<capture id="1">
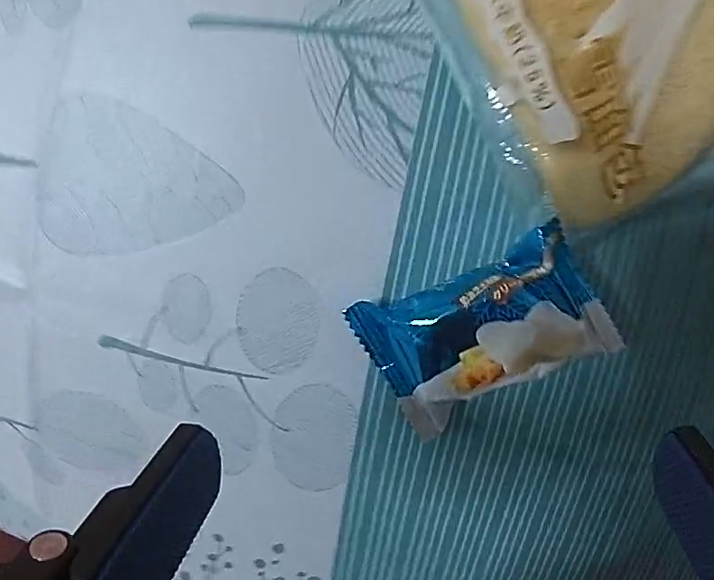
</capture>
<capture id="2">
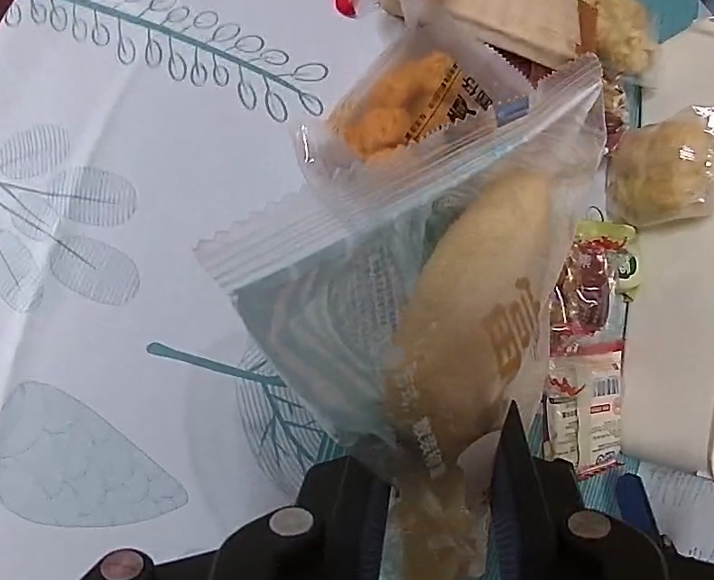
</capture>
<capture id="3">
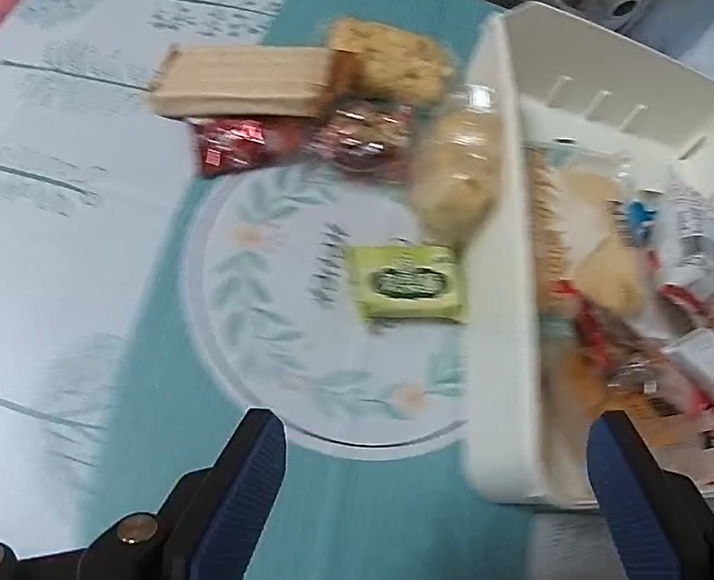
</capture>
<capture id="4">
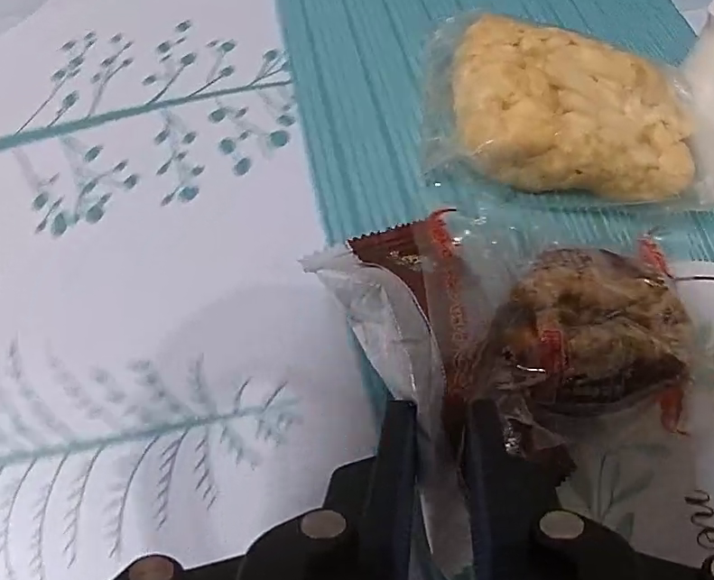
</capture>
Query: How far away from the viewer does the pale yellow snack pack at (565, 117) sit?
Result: 6.3 in
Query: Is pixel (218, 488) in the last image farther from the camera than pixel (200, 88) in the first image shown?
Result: No
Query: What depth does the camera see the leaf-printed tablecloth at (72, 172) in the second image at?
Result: 8.2 in
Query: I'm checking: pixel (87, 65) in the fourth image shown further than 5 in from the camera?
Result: Yes
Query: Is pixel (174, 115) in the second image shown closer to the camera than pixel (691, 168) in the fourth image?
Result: No
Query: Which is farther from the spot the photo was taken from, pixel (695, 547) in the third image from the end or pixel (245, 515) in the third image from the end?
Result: Pixel (695, 547) in the third image from the end
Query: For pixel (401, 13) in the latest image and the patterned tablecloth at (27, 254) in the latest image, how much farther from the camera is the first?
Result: 2.4 in
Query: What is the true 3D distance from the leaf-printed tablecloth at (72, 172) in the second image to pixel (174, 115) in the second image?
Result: 2.0 in
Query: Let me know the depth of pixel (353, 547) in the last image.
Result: 2.9 in
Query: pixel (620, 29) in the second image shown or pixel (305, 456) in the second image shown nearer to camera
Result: Pixel (305, 456) in the second image shown
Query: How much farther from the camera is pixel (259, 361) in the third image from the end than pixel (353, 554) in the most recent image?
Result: 6.5 in
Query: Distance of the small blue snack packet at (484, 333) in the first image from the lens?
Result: 6.7 in
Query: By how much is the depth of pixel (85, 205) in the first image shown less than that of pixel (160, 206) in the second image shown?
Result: 2.0 in
